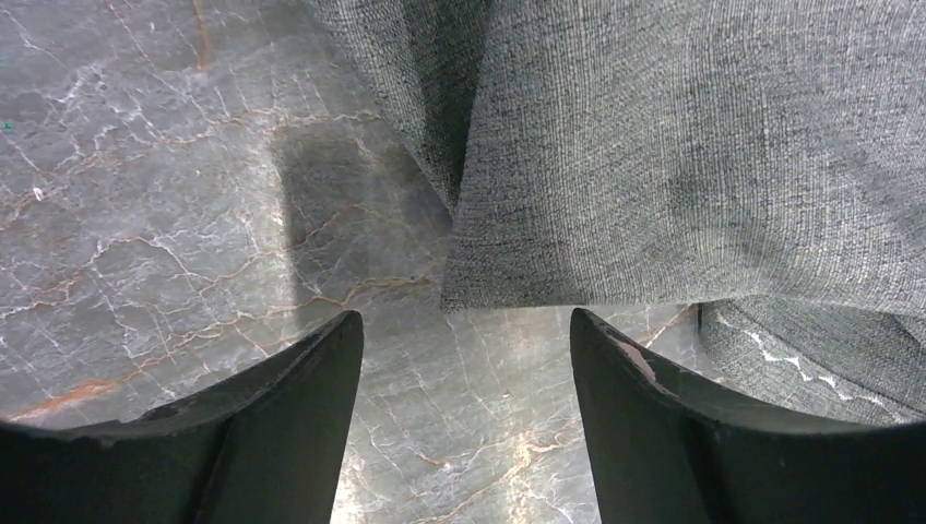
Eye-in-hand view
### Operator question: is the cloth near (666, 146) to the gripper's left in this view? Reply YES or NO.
NO.

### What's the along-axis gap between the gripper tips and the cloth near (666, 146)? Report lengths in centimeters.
2.2 centimeters.

